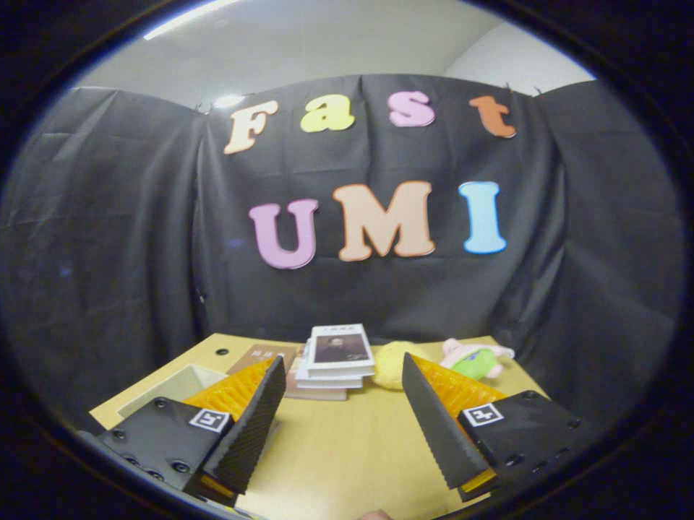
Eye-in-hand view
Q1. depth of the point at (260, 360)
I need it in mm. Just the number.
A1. 626

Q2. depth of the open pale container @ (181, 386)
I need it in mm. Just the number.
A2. 340

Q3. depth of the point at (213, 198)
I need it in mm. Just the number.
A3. 985

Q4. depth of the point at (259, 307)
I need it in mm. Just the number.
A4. 1017

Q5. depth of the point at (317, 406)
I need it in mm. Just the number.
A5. 472

